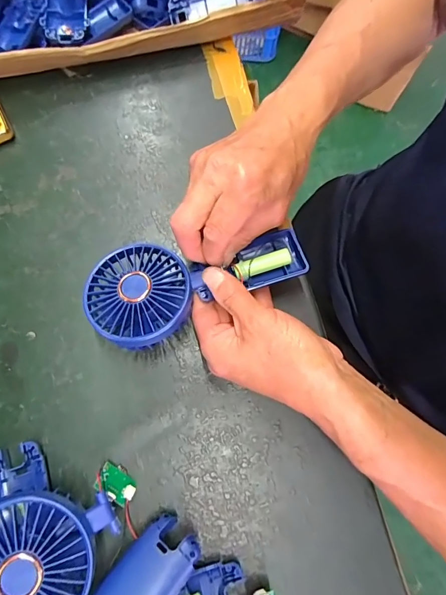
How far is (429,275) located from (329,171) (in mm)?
241

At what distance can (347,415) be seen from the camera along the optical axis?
0.816 feet

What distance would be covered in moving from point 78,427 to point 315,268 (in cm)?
33.1

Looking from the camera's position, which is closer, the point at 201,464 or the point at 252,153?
the point at 252,153

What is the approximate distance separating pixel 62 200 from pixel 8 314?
12.3 cm

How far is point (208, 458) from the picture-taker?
31.2 cm

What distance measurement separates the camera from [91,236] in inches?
13.91

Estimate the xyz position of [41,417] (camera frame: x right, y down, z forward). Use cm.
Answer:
(-15.7, 10.2, 31.4)

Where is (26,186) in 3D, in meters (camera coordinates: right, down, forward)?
(-0.203, -0.115, 0.364)

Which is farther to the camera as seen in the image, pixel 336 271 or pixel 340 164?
pixel 340 164

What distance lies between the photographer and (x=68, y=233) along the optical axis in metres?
0.35

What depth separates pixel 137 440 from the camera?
0.31m

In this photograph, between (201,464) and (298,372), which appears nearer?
(298,372)

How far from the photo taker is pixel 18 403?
1.032ft

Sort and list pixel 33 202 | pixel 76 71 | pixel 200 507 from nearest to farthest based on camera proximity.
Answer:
pixel 200 507 < pixel 33 202 < pixel 76 71

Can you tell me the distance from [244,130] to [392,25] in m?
0.17

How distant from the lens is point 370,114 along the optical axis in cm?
47.1

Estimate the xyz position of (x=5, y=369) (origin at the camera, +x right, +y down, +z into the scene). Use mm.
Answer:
(-195, 64, 321)

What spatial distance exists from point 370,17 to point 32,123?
342 millimetres

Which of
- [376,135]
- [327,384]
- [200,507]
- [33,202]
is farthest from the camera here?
[376,135]

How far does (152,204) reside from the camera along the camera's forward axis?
0.37m

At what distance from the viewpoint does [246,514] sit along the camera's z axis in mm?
301

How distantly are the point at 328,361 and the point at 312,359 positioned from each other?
0.01 m
